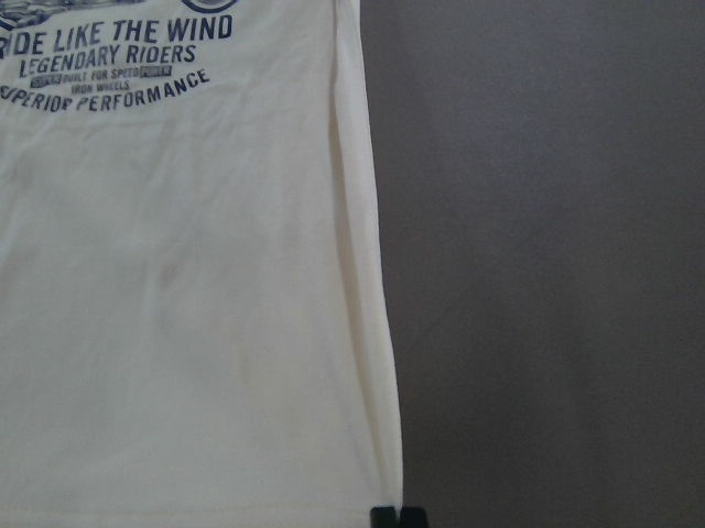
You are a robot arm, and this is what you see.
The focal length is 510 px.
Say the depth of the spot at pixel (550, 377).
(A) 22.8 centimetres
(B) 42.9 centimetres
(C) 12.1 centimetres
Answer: A
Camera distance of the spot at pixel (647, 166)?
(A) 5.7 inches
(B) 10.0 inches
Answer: B
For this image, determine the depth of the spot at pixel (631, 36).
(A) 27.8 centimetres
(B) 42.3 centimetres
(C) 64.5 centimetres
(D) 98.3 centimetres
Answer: A
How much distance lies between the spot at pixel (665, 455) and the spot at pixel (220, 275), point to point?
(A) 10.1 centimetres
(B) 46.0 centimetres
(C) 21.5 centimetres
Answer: C
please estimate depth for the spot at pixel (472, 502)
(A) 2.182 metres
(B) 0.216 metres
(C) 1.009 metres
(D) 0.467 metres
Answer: B
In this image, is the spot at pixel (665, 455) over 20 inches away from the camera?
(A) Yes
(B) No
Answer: B
